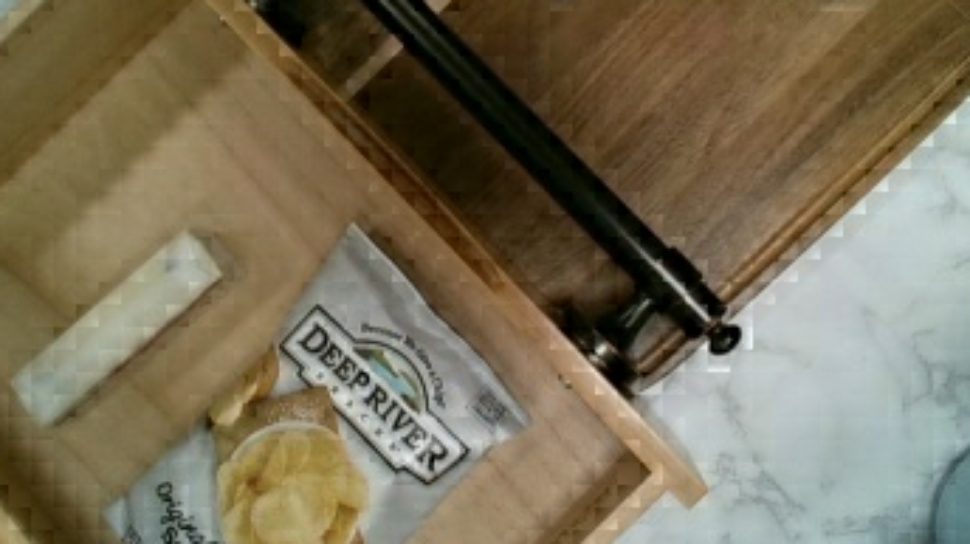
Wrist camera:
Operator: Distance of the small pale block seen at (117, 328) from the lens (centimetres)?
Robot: I'd say 41.8 cm.
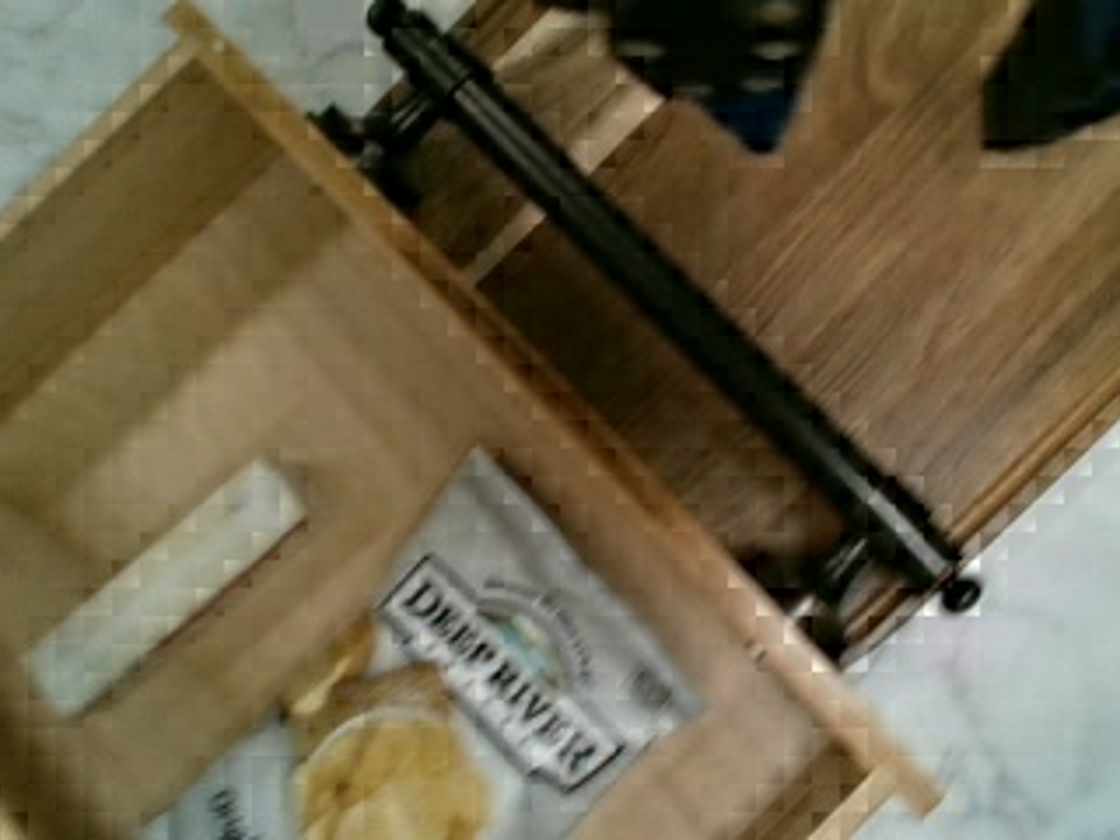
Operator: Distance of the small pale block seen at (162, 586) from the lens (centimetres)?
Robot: I'd say 39.9 cm.
